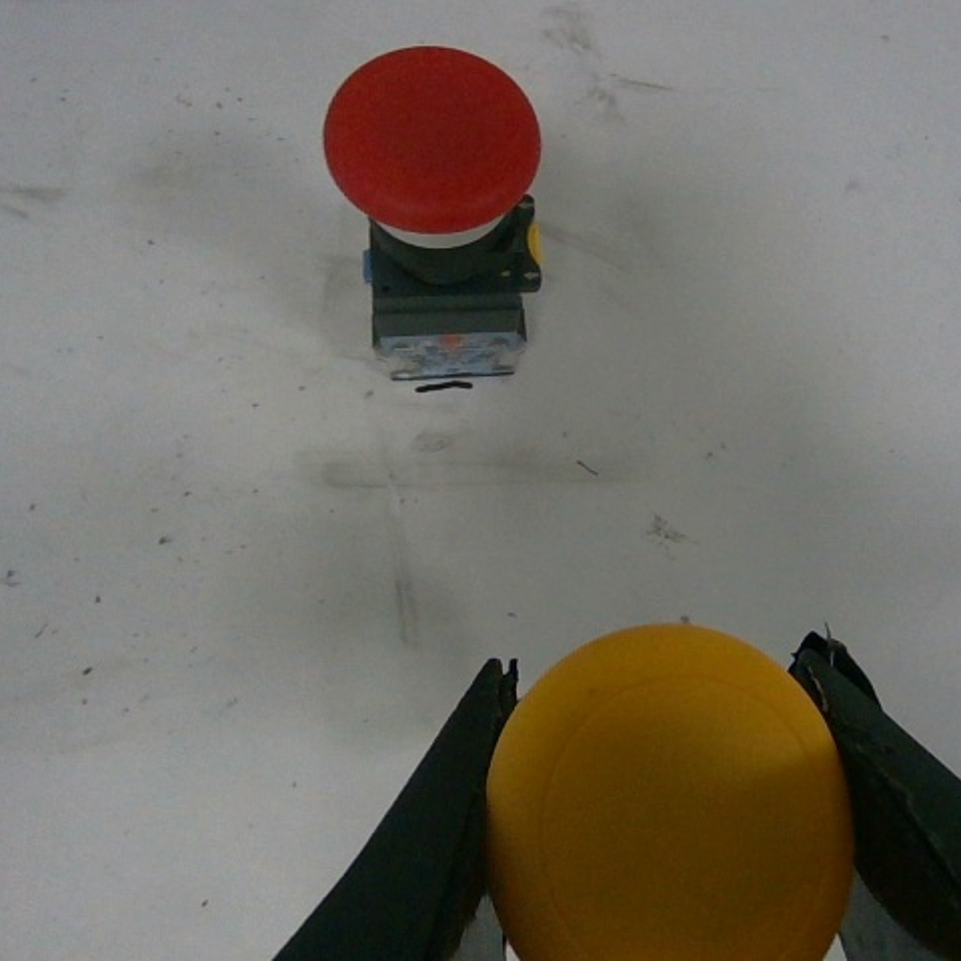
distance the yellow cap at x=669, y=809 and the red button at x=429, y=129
Roughly 0.12 metres.
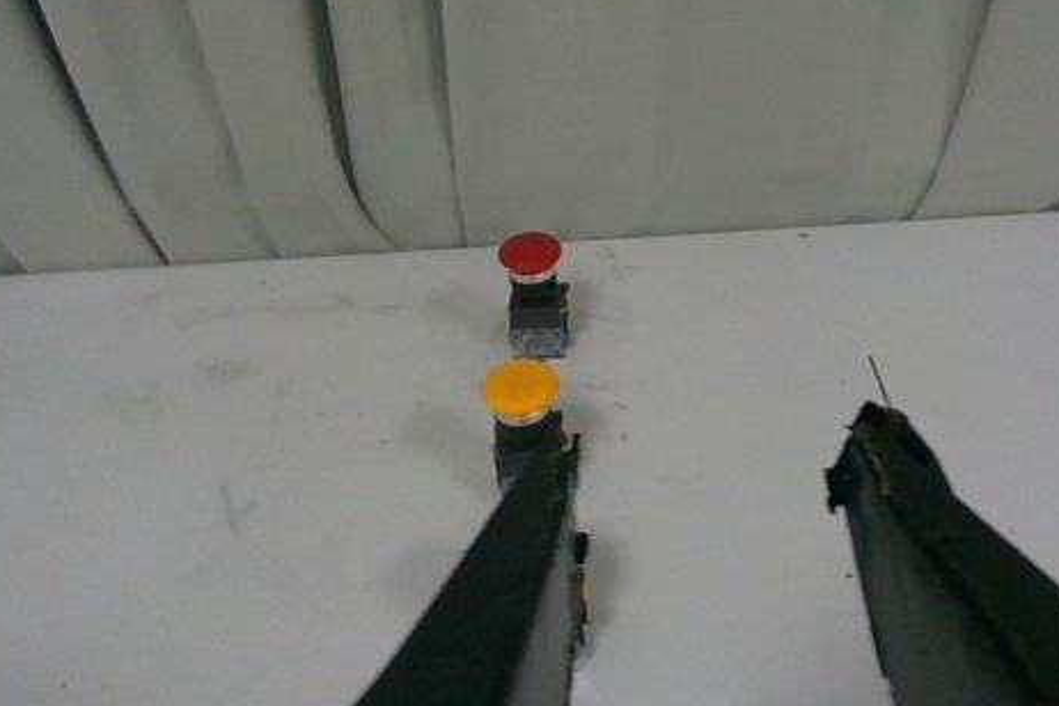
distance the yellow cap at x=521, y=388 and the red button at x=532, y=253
Roughly 0.12 metres.
